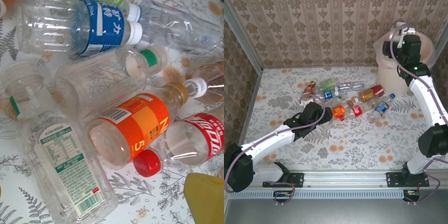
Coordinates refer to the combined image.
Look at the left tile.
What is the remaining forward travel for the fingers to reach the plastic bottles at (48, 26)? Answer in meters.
0.138 m.
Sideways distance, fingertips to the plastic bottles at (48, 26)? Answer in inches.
Left 1.7 in.
